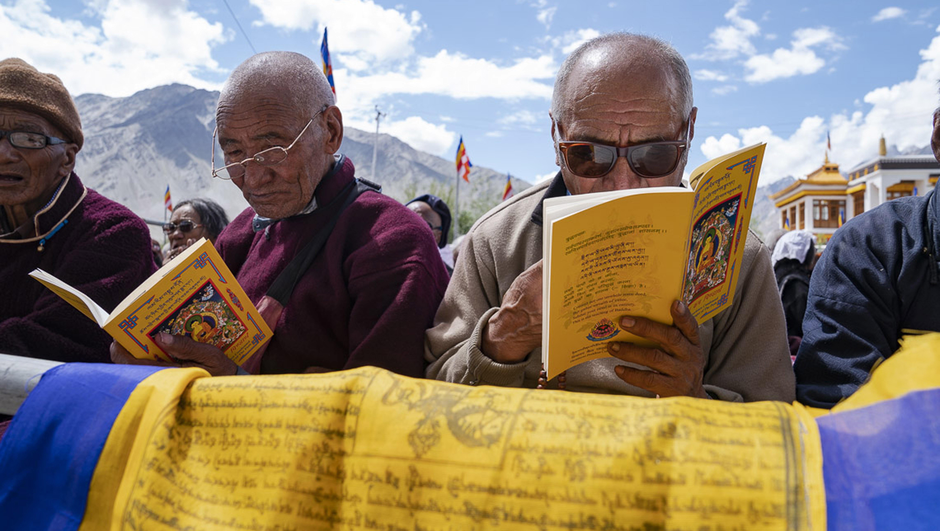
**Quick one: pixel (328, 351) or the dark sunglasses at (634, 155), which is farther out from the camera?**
Pixel (328, 351).

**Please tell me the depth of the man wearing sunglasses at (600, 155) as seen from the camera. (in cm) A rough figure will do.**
87 centimeters.

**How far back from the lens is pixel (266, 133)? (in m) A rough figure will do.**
1.06 meters.

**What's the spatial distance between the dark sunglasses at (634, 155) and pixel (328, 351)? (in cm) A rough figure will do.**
46 centimeters.

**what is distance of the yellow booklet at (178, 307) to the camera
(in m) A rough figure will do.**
0.81 meters.

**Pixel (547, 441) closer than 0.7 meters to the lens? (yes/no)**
Yes.

